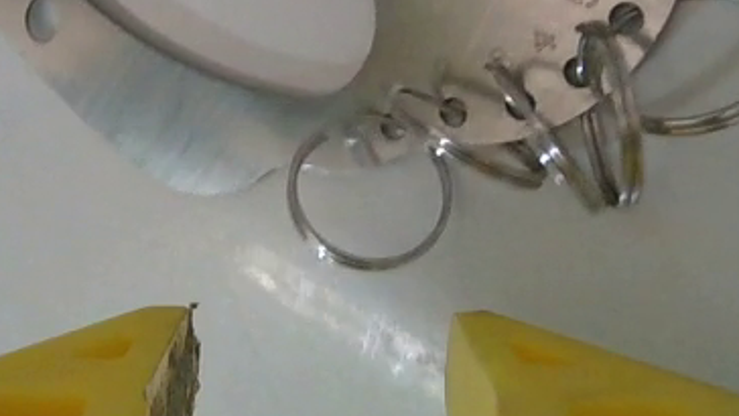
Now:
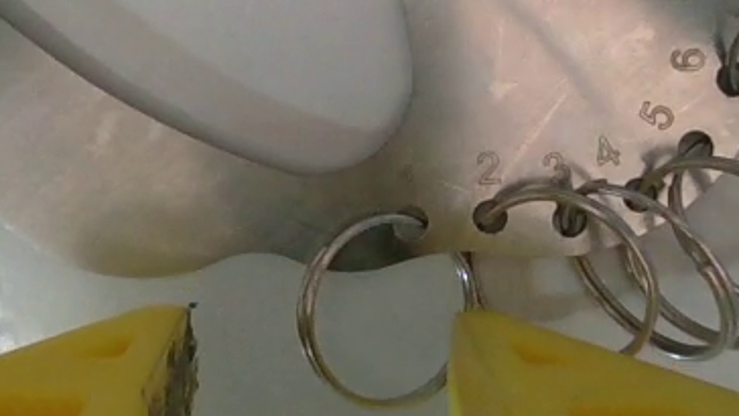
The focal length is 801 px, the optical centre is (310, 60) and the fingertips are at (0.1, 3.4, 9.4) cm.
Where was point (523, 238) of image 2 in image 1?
[484, 126]
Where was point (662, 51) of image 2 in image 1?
out of view
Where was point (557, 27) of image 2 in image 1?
out of view
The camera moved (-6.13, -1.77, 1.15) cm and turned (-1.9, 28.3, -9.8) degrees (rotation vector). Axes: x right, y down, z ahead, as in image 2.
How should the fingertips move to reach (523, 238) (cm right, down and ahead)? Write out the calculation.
In image 1: (484, 126)
Lens distortion: small
Without the rotation = (484, 126) rotated by (1.9, -28.3, 9.8) degrees = (70, 94)
Disparity in x = 70 - 523 = -453 px
Pixels from centre = 70 - 310 = -240 px
Depth = (focal length * move right - pixels from centre * move ahead) / disparity = (801 * (-6.13) - (-240) * 1.15) / (-453) = (-4910.13 - (-276)) / (-453) = -4634.13 / (-453) = 10.2 cm
Right of the camera = (x - centre x) * depth / focal length = (523 - 310) * 10.2 / 801 = 2.7 cm
Down from the camera = (y - centre y) * depth / focal length = (238 - 60) * 10.2 / 801 = 2.3 cm
Offset = (right, down, depth) - fingertips = (2.7, 2.3, 10.2) - (0.1, 3.4, 9.4) = (2.6, -1.1, 0.8) cm
If I closed now, would that point be between the fingertips? maybe
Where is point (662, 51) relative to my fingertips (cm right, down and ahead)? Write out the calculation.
In image 1: out of view, so can't triangulate
Depth by eye: about 10.1 cm
Right of the camera = (x - centre x) * depth / focal length = (662 - 310) * 10.1 / 801 = 4.4 cm
Down from the camera = (y - centre y) * depth / focal length = (51 - 60) * 10.1 / 801 = -0.1 cm
Offset = (right, down, depth) - fingertips = (4.4, -0.1, 10.1) - (0.1, 3.4, 9.4) = (4.3, -3.5, 0.7) cm
If I closed now, would that point be between the fingertips? no
